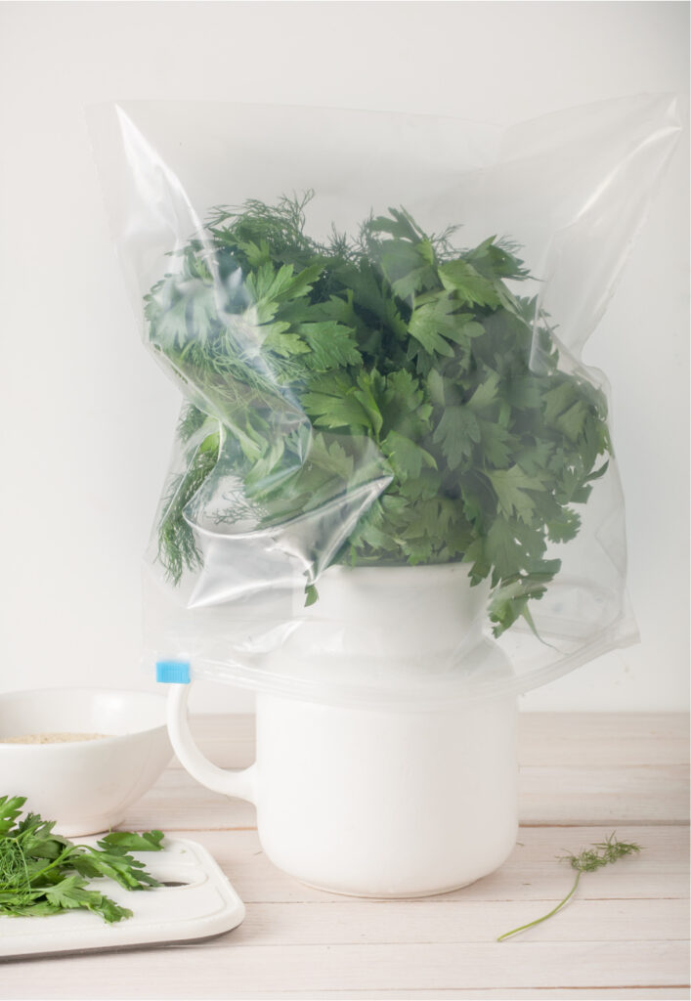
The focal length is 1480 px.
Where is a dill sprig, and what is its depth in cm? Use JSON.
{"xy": [581, 867], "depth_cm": 79.9}
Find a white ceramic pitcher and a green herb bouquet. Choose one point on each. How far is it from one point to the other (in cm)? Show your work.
White ceramic pitcher: at (378, 751), depth ≈ 72.9 cm
Green herb bouquet: at (373, 398), depth ≈ 68.9 cm
Gap in the image plane ≈ 17.1 cm
Depth gap = 72.9 − 68.9 = 4.0 cm
Distance = √(gap in the image plane² + depth gap²) = √(17.1² + 4.0²) = 17.6 cm
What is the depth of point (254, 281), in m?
0.708
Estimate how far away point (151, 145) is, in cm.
73.8
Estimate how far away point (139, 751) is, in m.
0.818
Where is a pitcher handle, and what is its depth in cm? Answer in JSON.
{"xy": [197, 759], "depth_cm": 79.6}
